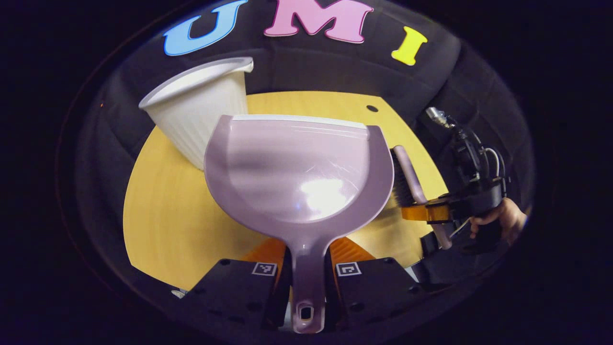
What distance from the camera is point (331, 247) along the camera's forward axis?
0.351ft

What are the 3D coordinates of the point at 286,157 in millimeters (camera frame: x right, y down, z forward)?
(-22, -22, 169)

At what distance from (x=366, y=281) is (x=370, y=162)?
0.147 meters

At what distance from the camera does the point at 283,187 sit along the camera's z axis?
0.161m

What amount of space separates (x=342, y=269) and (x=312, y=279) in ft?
0.118

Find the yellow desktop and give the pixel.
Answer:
(163,215)

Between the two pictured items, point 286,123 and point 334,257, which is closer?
point 334,257

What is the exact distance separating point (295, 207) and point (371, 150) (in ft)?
0.385

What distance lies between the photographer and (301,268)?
9.8 centimetres

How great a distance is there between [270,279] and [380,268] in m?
0.062

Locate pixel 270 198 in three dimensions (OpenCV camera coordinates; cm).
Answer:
(-3.7, 2.7, 15.4)

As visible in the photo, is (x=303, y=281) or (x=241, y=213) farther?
(x=241, y=213)

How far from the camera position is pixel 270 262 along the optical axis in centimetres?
8.5

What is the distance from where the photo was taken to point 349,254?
0.094 metres

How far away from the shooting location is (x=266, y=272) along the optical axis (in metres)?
0.068

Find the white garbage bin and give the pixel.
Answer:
(201, 114)

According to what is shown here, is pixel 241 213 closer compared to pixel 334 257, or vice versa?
pixel 334 257

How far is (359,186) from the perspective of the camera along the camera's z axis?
166mm

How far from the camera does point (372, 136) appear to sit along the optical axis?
174mm
